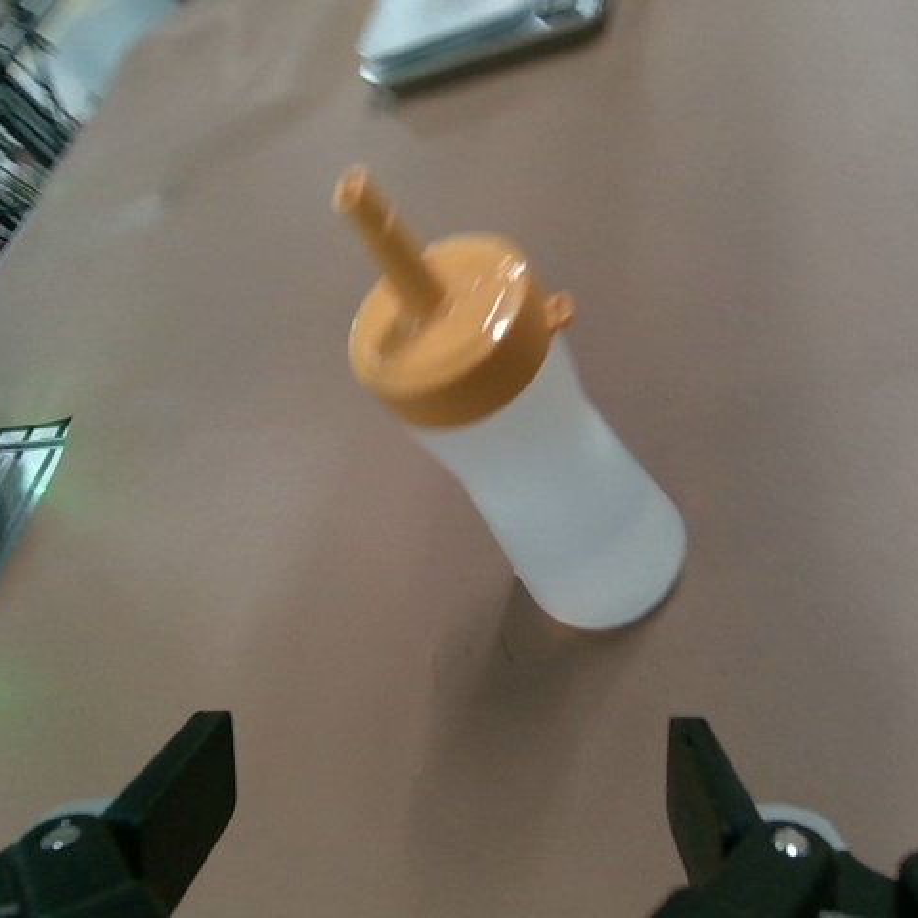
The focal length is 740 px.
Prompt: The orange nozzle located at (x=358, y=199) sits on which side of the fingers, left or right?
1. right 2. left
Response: 2

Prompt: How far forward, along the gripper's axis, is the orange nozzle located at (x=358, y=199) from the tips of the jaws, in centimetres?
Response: 0.5 cm

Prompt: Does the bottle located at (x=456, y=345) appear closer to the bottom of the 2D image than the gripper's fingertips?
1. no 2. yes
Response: 1

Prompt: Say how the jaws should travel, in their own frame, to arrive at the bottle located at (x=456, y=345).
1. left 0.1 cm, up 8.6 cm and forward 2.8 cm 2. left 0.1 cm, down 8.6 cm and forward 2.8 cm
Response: 1

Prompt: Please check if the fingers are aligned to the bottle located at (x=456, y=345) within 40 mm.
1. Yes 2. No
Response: 2

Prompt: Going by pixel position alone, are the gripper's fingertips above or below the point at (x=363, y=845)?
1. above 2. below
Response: 1

